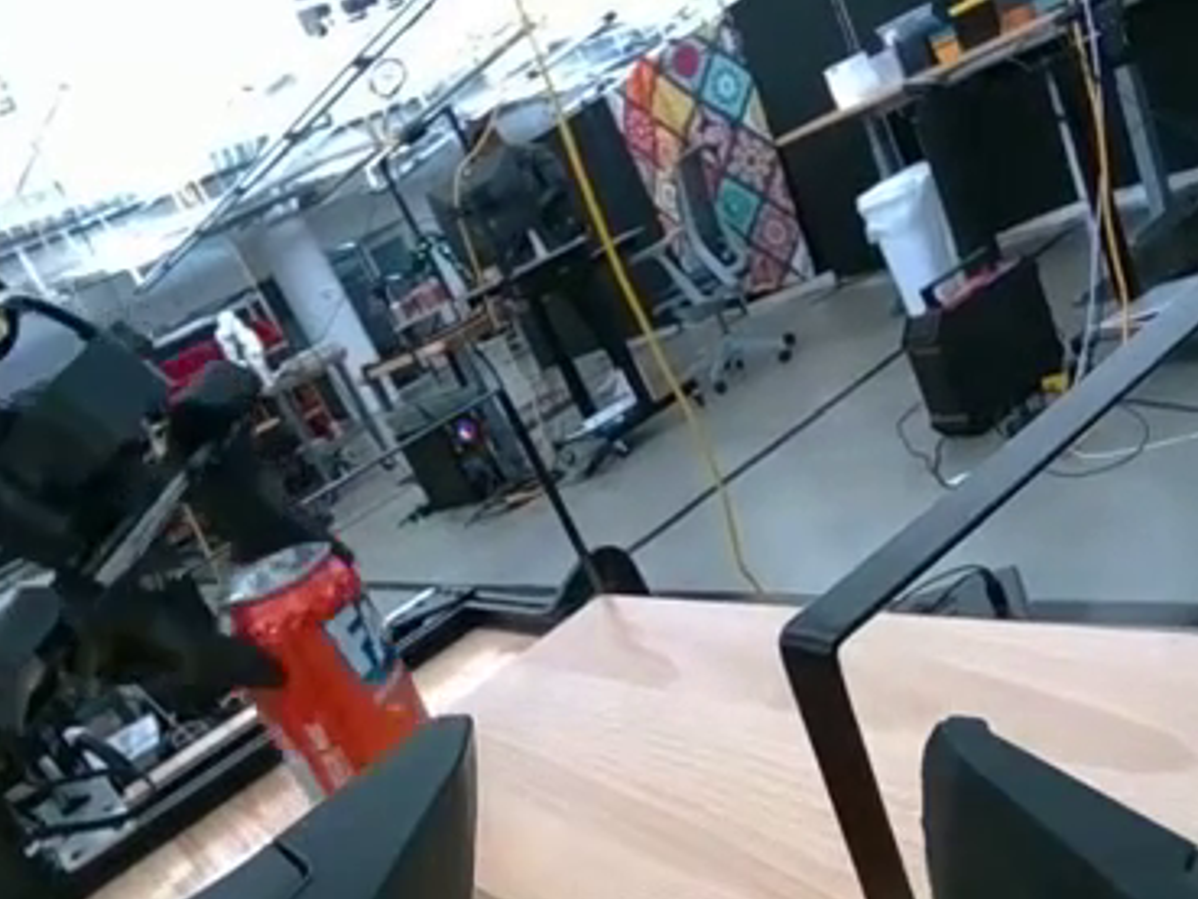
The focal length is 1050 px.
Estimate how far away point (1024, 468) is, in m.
0.183
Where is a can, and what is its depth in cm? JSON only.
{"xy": [345, 709], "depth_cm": 44.3}
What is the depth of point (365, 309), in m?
4.629
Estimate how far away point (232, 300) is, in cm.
448.4
